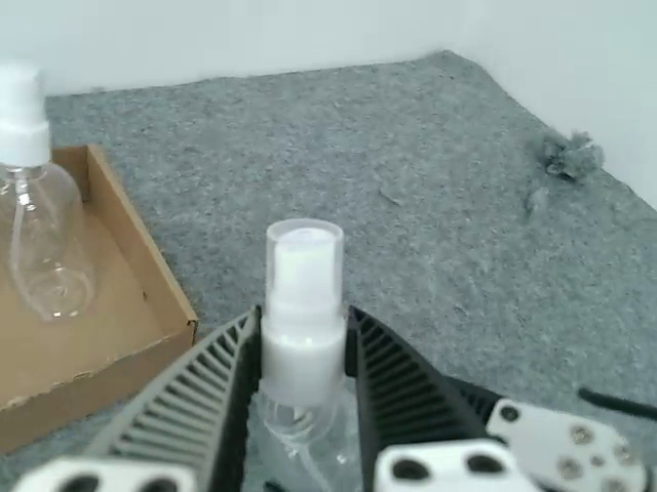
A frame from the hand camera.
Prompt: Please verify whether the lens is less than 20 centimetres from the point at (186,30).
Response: no

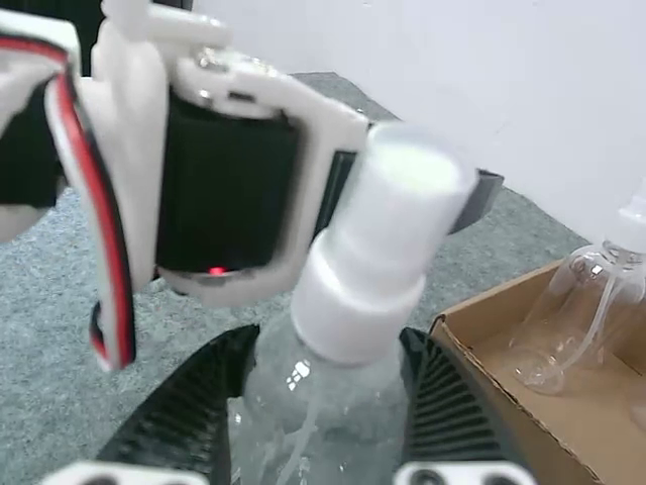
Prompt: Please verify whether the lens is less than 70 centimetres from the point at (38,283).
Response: yes

